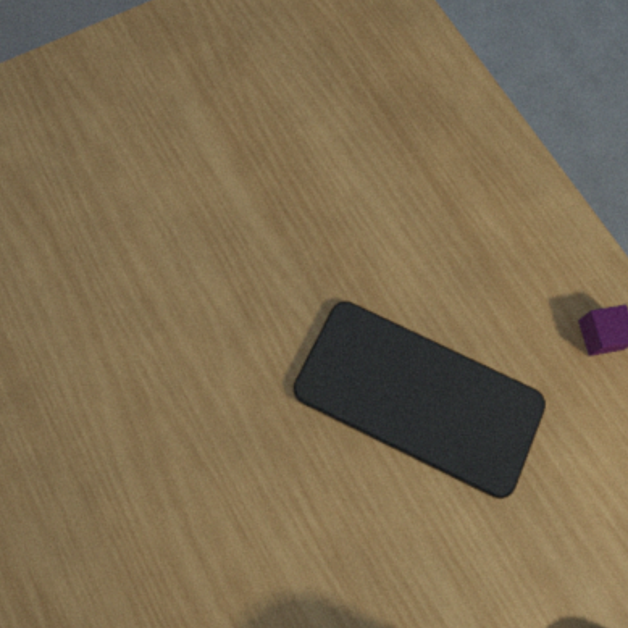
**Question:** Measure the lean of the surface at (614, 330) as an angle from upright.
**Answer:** 90°

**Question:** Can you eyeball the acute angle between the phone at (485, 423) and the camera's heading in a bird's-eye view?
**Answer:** 63°

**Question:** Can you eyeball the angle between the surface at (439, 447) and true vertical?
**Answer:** 90°

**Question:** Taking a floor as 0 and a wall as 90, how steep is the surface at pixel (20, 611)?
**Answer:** 0°

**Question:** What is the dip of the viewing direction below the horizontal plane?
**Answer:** 74°

